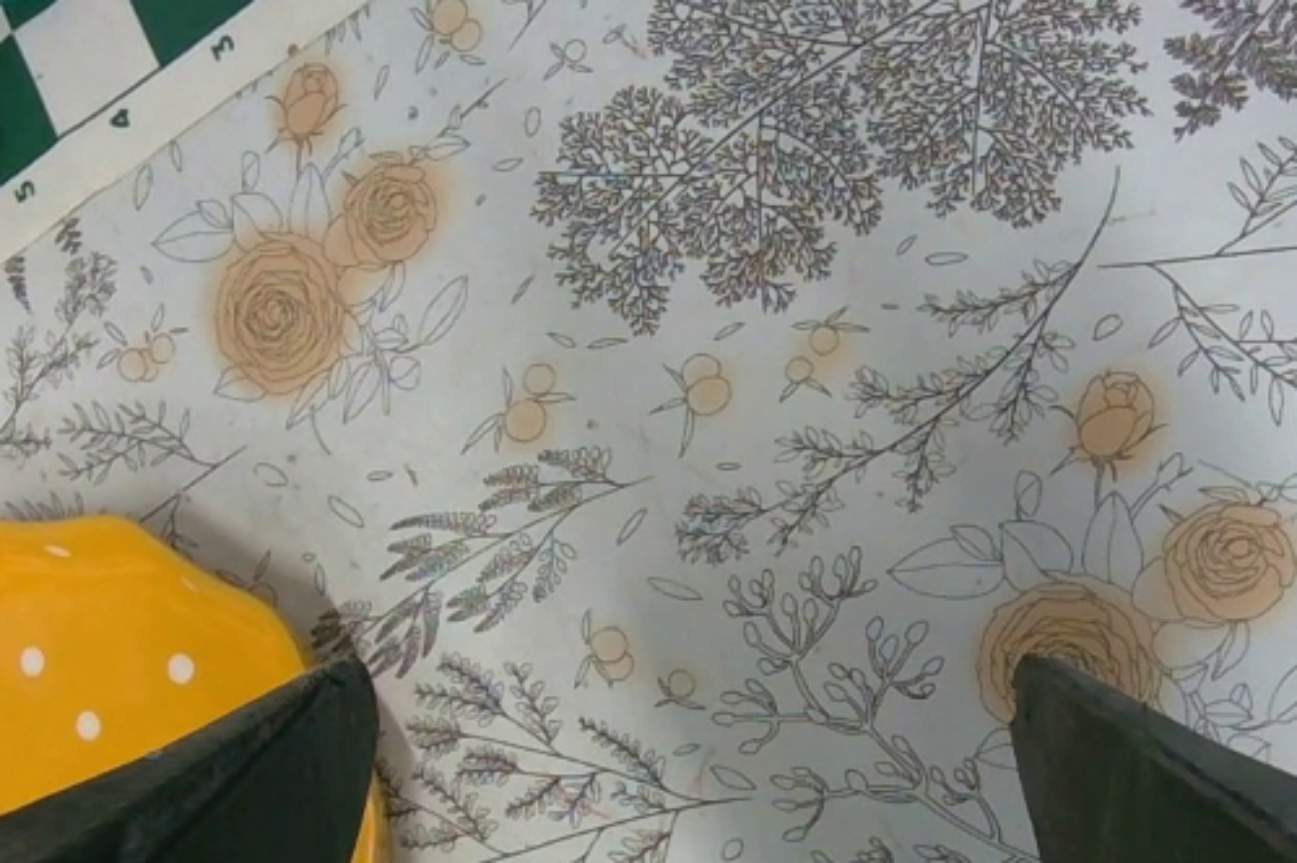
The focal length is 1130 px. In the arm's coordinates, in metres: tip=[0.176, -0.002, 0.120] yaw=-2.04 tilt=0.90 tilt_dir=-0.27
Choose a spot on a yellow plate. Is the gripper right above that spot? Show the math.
Yellow plate: at (48, 651)
Going straight down, the gripper lands at: (822, 624)
Gap right in the image ≈ -0.212 m
Gap up in the image ≈ -0.009 m
Image right, in the arm's axes = (cos(yaw), sin(yaw)) = (cos(-2.04), sin(-2.04)) = (-0.452, -0.892)
Image up, in the arm's axes = (-sin(yaw), cos(yaw)) = (0.892, -0.452)
Move = gap right × image right + gap up × image up = -0.212 × (-0.452, -0.892) + (-0.009) × (0.892, -0.452) = (0.088, 0.193) m
Target = tip + move = (0.176, -0.002) + (0.088, 0.193) = (0.264, 0.191) m
Distance to move = √(0.088² + 0.193²) = 0.212 m
Lined up (within 0.02 m)? 0.212 ≥ 0.02, so no
